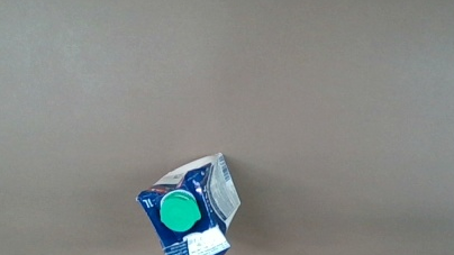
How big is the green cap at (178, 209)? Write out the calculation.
True size ≈ 3.4 cm
Endpoints: (164, 195), (193, 224)
Size in the image = √((193 − 164)² + (224 − 195)²) = 41 px
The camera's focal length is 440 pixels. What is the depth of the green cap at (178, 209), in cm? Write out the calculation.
Distance from the camera = focal length × true size / size in the image = 440 × 3.4 / 41 = 36.5 cm
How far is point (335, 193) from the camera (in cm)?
54.9
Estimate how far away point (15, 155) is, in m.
0.558
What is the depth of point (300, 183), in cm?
54.9
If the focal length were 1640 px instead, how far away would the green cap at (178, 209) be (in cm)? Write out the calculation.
Distance from the camera = focal length × true size / size in the image = 1640 × 3.4 / 41 = 136.0 cm
